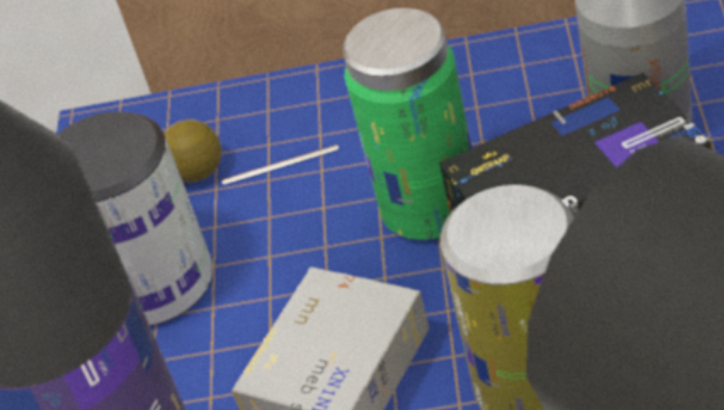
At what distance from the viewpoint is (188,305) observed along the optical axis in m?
0.93

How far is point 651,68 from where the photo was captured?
909 mm

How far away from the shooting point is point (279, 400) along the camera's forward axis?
0.83m

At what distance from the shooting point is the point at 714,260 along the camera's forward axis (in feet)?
1.08

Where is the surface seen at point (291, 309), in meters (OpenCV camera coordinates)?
(-0.039, 0.058, 0.874)

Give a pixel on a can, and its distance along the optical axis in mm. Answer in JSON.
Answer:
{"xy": [501, 292], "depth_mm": 745}

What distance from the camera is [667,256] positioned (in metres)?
0.34

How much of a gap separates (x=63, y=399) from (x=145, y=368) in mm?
45

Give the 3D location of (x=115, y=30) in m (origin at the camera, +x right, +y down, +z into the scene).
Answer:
(-0.421, -0.299, 2.729)

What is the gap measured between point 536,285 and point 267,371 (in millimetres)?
175

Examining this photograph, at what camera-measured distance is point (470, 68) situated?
1.05m

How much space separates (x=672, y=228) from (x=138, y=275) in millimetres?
593

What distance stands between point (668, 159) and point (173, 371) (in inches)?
23.00

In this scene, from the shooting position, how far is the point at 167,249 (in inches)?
35.33

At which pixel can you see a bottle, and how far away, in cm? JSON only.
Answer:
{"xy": [25, 294], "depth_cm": 66.6}

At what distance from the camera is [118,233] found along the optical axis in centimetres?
87.5
